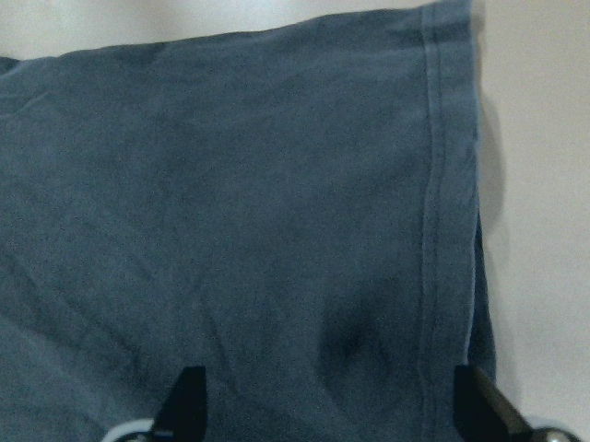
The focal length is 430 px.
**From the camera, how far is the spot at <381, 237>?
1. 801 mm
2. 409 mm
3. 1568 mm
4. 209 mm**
4

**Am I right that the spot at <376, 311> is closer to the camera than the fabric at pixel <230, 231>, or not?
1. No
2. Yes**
2

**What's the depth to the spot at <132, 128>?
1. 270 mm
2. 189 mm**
1

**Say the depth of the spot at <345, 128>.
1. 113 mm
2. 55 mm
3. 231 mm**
3

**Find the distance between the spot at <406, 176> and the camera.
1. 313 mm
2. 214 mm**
2

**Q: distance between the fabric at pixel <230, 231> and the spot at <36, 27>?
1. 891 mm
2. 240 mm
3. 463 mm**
2

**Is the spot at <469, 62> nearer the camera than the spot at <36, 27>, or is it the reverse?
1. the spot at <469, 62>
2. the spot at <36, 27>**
1

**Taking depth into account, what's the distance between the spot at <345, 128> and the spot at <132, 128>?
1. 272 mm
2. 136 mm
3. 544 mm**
2

